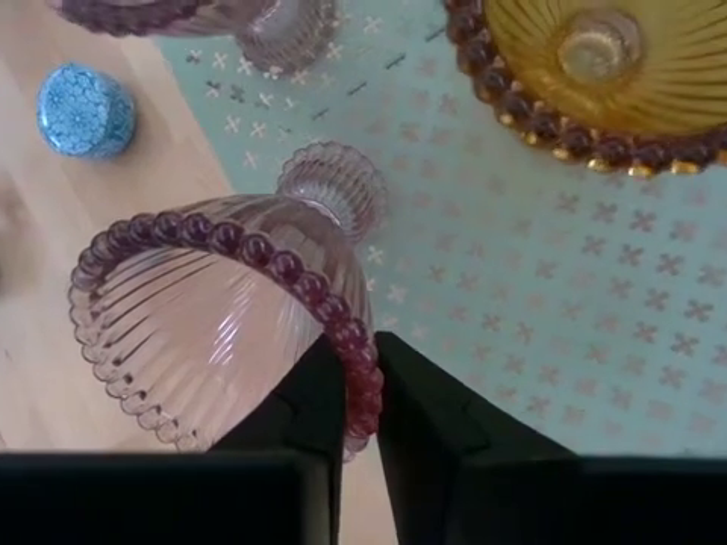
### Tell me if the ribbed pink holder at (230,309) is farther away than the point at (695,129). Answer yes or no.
Yes.

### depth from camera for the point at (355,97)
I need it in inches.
Its depth is about 7.0 inches.

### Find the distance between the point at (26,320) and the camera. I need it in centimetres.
Estimated at 37.8 centimetres.

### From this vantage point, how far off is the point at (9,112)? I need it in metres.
0.365 metres, roughly.

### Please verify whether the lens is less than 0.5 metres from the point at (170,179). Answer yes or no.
Yes.

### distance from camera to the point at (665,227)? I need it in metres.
It's roughly 0.161 metres from the lens.

